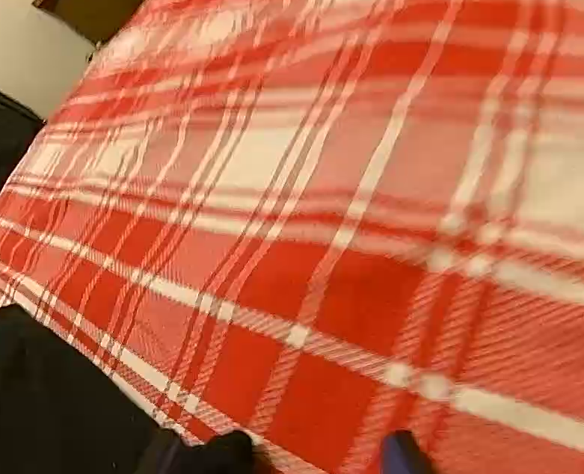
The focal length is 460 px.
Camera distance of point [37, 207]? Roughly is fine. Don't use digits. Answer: Four hundred millimetres
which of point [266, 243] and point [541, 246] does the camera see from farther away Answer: Point [266, 243]
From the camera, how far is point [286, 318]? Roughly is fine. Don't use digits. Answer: One hundred seventy millimetres
